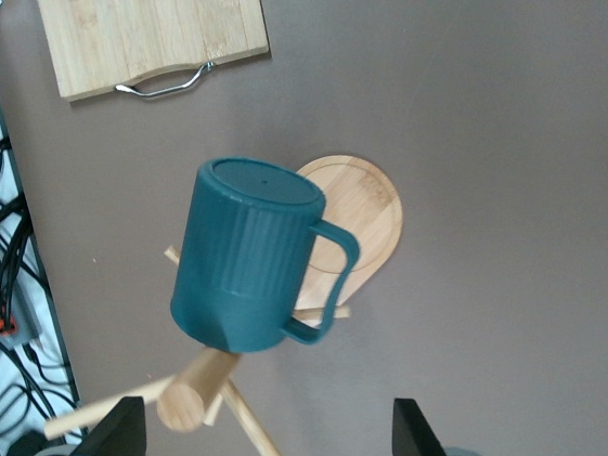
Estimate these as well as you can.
Question: what's the in-plane offset to the cup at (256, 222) from the tool tip's line
I need it in mm. Use signs: + is right and up.
Answer: [-10, 79]

Question: What's the remaining forward stroke to the cup? I need it in mm.
Answer: 60

